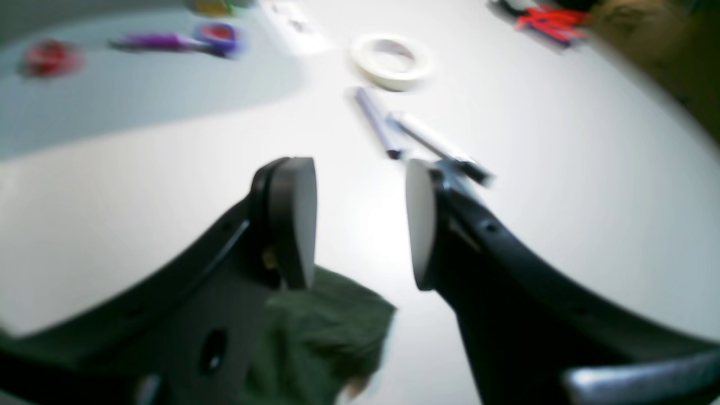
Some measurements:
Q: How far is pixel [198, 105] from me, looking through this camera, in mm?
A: About 368 millimetres.
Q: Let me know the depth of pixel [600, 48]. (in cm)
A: Approximately 63.1 centimetres.
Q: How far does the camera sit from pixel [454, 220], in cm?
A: I'd estimate 8.2 centimetres.
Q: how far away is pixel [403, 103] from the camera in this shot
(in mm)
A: It's 428 millimetres away.
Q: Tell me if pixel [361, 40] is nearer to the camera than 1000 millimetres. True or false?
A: True.
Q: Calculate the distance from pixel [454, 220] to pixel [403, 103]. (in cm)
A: About 37.6 centimetres.
